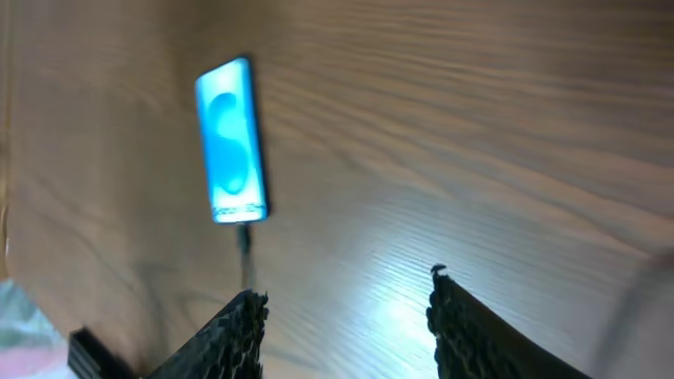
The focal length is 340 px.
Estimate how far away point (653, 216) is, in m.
0.182
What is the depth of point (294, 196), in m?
0.308
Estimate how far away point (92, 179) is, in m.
0.508
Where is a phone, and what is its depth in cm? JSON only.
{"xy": [225, 96], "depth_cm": 33.3}
